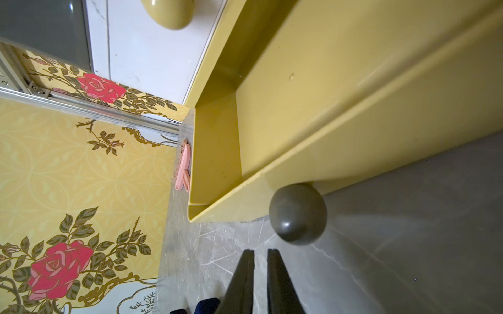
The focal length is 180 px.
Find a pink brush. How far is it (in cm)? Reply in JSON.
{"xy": [182, 179], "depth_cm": 44.9}
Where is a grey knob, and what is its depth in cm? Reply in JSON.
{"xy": [297, 208], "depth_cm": 8.0}
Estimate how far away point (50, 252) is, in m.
0.468
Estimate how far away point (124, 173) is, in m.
0.604
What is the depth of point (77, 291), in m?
0.476
